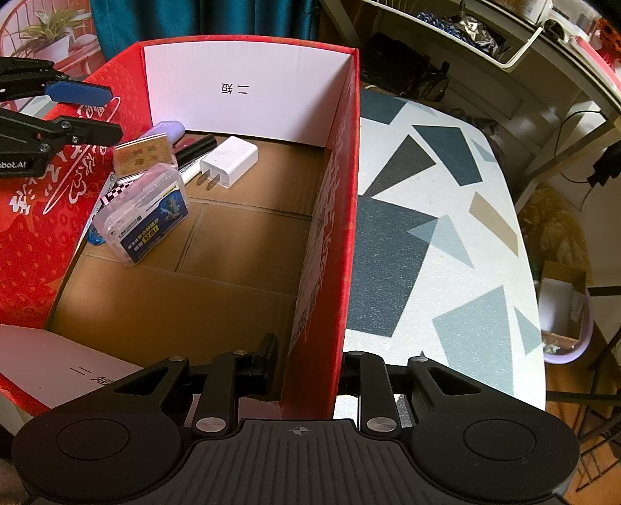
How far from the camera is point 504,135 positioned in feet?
2.791

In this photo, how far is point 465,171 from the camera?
0.324 meters

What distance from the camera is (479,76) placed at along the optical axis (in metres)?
0.733

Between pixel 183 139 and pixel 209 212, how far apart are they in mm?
119

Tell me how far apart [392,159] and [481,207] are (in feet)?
0.409

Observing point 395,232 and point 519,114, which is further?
point 519,114

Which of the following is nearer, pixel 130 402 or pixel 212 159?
pixel 130 402

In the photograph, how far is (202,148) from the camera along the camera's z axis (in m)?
0.271

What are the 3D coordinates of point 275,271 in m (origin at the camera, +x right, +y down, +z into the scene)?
(-0.015, 0.004, 0.227)

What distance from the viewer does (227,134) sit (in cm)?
30.4

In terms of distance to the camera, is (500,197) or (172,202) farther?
(500,197)

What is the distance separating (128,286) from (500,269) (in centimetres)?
35.7

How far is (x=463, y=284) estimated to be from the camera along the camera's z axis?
0.237 metres

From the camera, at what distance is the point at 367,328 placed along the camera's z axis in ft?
0.689

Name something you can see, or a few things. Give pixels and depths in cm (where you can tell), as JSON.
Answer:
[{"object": "open red box", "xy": [334, 218]}, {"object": "patterned table", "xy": [446, 241], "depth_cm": 26.0}, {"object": "gold card", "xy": [143, 155], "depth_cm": 22.2}]

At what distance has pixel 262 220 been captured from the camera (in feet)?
0.816

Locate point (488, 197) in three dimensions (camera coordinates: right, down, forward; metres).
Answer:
(0.250, -0.090, 0.305)

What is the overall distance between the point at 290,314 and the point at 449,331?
0.134 metres
